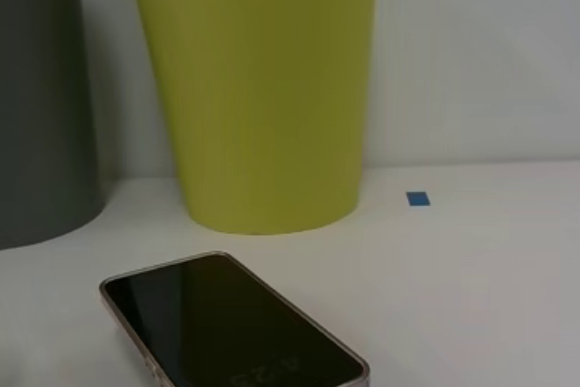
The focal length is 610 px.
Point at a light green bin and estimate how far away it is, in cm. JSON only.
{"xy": [260, 58], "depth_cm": 42.7}
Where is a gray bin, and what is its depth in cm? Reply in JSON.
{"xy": [31, 155], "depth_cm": 46.9}
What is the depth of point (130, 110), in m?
0.615
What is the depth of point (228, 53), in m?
0.424
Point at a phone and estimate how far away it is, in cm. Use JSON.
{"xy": [228, 355], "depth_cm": 27.6}
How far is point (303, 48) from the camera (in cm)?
43.1
